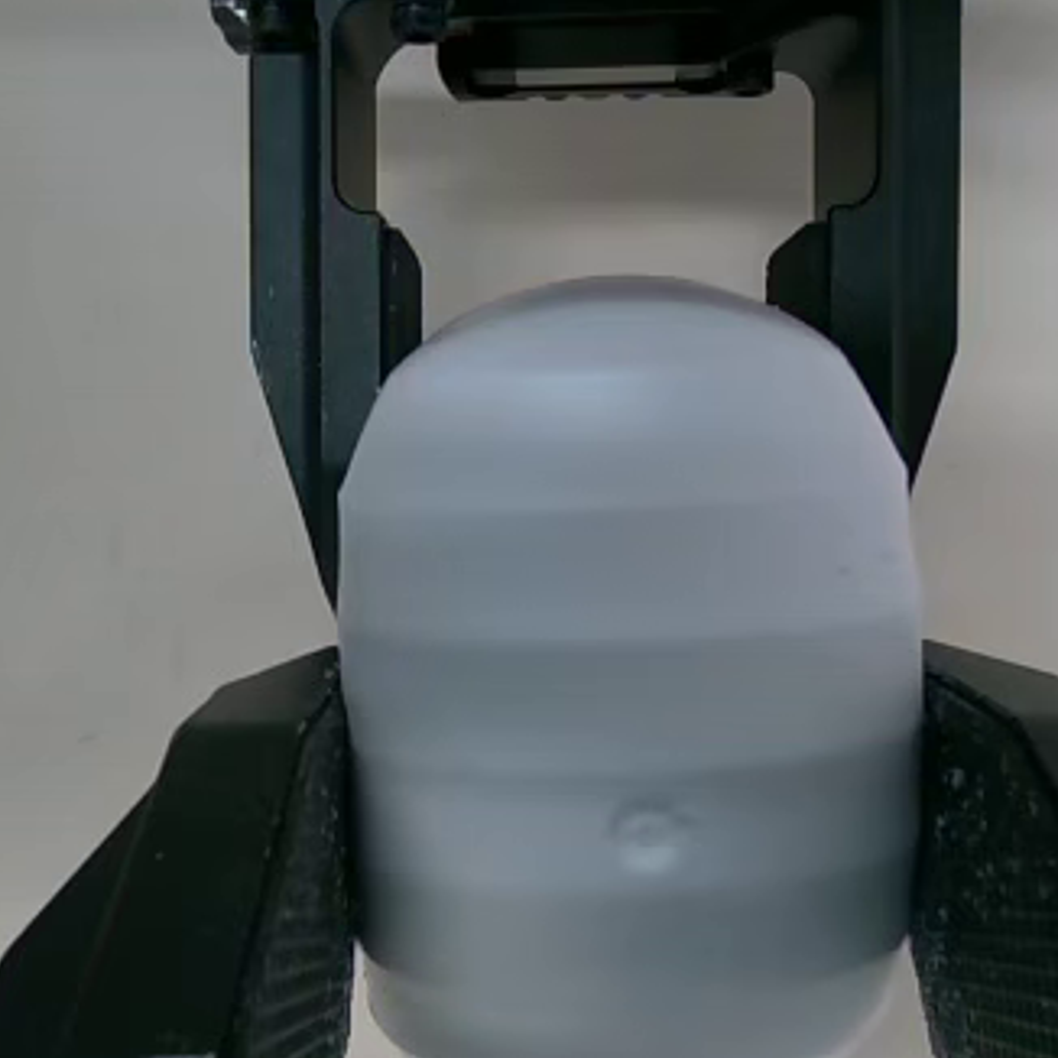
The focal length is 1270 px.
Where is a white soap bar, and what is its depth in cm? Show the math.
Pixel: (634, 579)
Edges: (348, 709), (920, 709)
Size in pixels = 920 − 348 = 572 px
True size ≈ 3.9 cm
Distance = focal length × true size ÷ size in pixels = 1270 × 3.9 ÷ 572 = 8.7 cm
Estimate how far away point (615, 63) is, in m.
0.14
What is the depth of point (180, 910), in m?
0.07
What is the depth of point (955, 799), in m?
0.08
